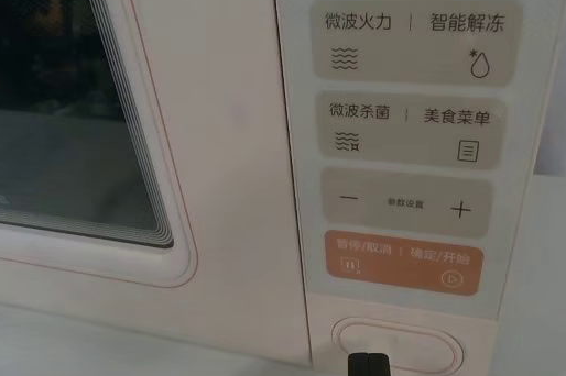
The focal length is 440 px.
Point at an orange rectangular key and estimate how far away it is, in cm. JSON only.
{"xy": [404, 264], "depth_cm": 16.5}
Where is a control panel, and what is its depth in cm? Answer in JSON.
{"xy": [406, 146], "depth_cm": 14.0}
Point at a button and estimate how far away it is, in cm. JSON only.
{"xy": [398, 346], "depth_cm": 19.1}
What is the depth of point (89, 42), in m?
0.155
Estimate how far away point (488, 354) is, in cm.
18.2
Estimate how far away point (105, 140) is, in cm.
18.0
